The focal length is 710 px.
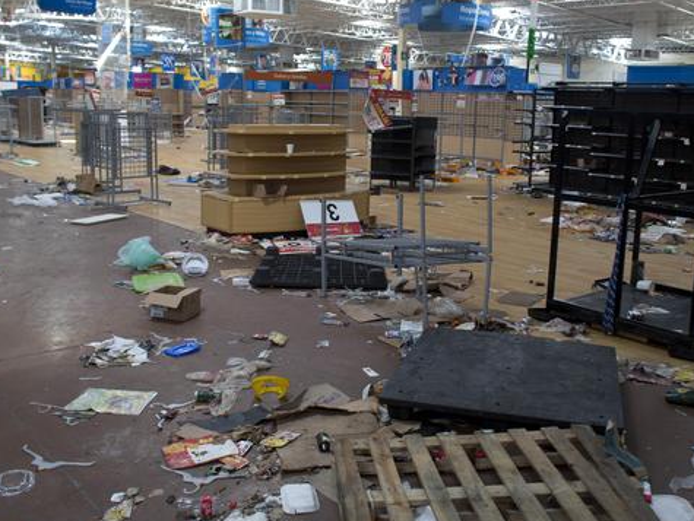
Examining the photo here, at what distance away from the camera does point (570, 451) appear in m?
3.31

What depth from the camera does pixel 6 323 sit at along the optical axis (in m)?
5.49

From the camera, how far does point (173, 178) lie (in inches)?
603

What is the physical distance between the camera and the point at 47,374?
14.7 ft

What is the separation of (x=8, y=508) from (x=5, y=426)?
0.85 metres

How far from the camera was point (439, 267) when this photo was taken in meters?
7.65

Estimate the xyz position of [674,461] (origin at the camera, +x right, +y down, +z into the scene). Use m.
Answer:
(1.61, 0.99, 3.60)

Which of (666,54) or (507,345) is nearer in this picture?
(507,345)

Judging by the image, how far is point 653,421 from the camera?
159 inches

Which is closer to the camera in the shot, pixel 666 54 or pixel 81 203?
pixel 81 203

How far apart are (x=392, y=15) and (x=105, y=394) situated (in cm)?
3624

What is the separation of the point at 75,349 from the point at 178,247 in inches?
137

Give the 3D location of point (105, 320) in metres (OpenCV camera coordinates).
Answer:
(-1.92, 0.48, 5.62)

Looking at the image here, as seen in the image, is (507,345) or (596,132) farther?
(596,132)

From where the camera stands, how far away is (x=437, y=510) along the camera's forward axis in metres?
2.84

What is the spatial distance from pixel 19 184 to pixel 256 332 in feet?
34.0

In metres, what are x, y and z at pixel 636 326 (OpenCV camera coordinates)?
(2.15, 0.49, 5.39)

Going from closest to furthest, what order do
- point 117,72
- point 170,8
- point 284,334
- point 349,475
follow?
point 349,475
point 284,334
point 117,72
point 170,8

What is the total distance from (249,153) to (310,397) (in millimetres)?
4907

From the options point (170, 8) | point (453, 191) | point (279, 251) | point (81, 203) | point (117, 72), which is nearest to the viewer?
point (279, 251)

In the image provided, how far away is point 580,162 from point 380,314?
2365 mm

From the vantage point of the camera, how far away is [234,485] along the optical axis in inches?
128

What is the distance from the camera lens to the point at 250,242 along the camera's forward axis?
854 cm
